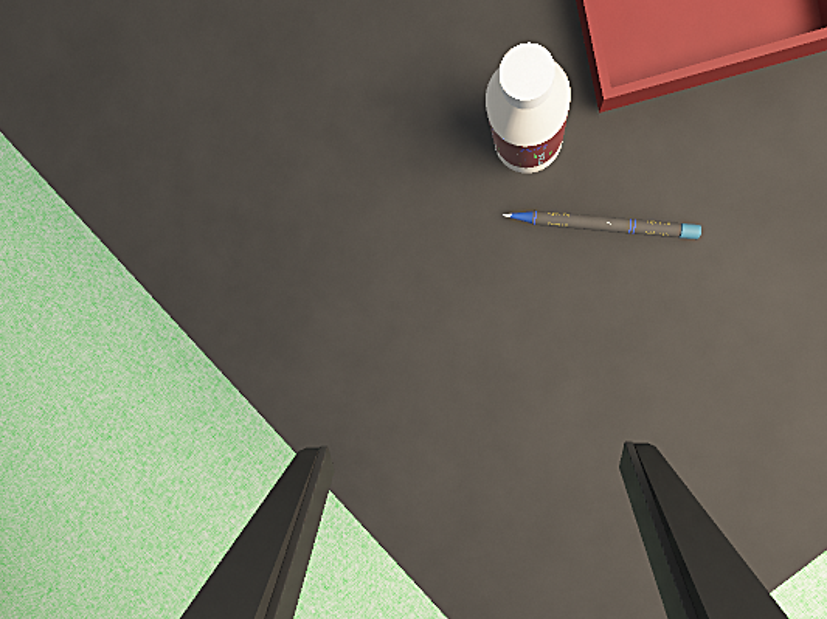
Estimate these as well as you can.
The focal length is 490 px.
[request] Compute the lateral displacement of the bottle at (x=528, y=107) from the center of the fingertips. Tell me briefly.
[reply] About 3.3 centimeters right, I think.
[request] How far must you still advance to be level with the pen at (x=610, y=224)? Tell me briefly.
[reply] Approximately 28.0 centimeters.
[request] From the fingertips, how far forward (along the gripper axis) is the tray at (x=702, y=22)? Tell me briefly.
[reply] 35.2 centimeters forward.
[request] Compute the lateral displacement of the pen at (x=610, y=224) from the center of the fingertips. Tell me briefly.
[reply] That's 10.5 centimeters right.
